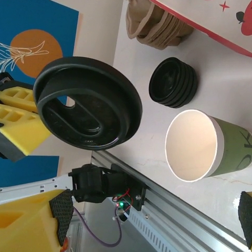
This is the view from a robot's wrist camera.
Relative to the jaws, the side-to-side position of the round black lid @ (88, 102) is 5 centimetres to the left.
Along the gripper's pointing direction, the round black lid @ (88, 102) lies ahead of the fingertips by 7 centimetres.
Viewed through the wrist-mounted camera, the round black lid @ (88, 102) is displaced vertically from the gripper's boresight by 2 centimetres up.
